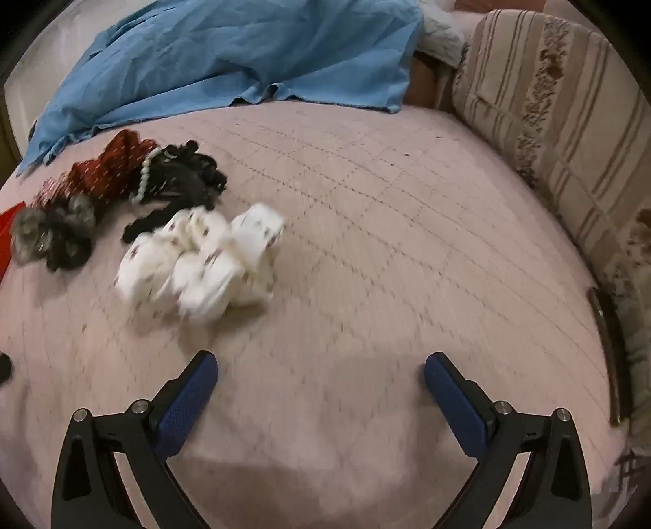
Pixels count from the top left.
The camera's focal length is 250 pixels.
distance from camera to the point at (488,162) (inches)	11.1
distance camera to the point at (248,348) (inches)	4.6
estimated 3D distance, the point at (191,277) to the point at (246,375) (inches)	2.0
measured distance the point at (248,348) to the point at (298,302) (inches)	1.4
